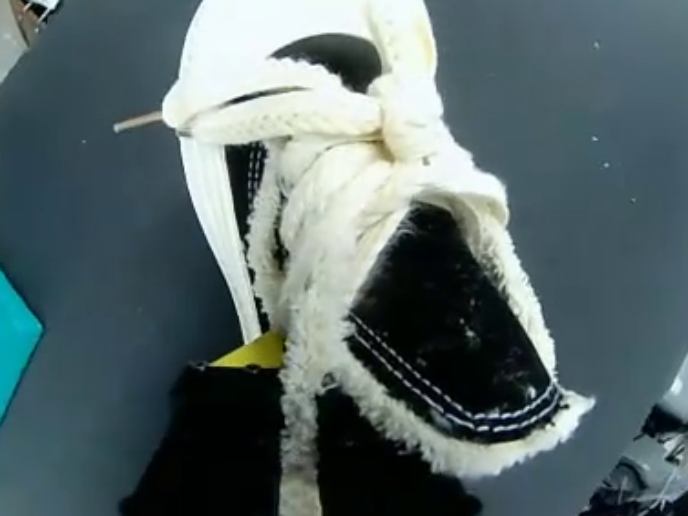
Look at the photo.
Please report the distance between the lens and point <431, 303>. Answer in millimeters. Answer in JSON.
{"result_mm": 74}
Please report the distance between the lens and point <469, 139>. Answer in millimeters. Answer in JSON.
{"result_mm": 249}
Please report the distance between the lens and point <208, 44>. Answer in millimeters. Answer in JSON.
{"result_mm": 99}
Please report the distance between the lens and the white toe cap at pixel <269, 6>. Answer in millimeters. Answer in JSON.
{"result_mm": 98}
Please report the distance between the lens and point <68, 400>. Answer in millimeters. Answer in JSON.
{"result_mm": 238}
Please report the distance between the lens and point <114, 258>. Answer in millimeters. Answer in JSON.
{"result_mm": 242}
